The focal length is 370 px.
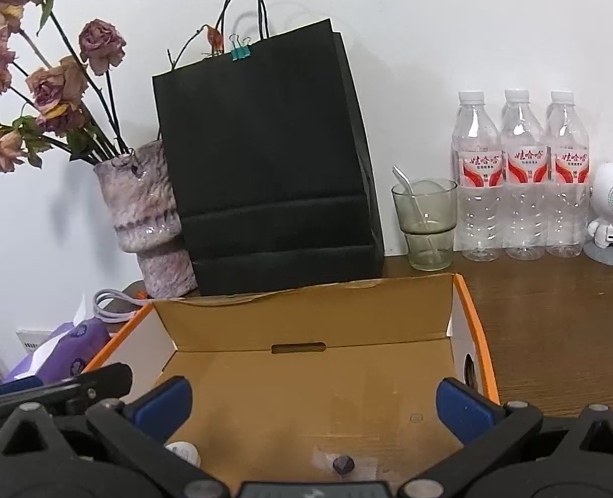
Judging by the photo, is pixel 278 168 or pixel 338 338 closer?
pixel 338 338

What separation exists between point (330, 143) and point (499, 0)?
0.319 m

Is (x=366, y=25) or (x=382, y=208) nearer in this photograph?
(x=366, y=25)

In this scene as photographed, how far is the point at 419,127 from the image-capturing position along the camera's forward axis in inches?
18.86

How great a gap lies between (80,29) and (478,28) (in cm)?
66.8

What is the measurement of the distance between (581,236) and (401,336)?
322 millimetres

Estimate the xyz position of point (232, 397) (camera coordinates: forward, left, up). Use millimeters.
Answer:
(331, 71, -139)

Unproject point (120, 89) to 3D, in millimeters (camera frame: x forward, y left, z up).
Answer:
(562, 325, 288)

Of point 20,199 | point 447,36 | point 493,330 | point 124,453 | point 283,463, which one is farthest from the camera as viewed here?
point 20,199

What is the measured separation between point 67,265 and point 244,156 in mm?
630

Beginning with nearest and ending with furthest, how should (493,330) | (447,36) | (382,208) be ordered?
1. (493,330)
2. (447,36)
3. (382,208)

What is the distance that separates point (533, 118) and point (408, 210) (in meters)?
0.211

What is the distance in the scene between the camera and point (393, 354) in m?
0.338

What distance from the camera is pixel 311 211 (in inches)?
17.49

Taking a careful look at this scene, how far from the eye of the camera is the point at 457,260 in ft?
1.615

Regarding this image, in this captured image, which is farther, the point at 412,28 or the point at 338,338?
the point at 412,28

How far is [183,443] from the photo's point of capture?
0.269m

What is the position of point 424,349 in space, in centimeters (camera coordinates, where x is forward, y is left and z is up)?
(33.2, -11.2, -9.3)

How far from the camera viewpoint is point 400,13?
418 mm

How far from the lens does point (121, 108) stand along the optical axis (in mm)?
577

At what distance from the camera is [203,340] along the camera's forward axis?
40.5 cm

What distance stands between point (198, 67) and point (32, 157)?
0.929 ft

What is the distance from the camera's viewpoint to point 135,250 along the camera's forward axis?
20.69 inches
